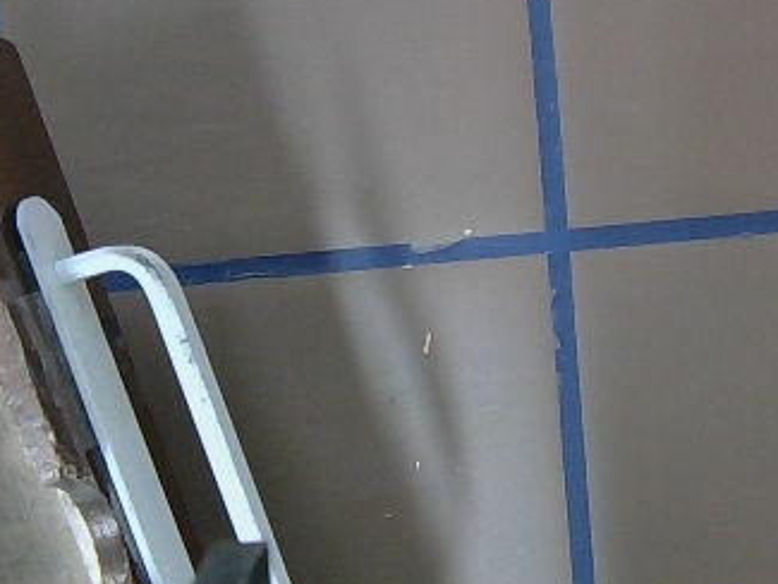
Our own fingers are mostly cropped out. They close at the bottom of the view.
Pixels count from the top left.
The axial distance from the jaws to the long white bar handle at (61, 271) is 19.1 cm.
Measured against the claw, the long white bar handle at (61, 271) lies left.
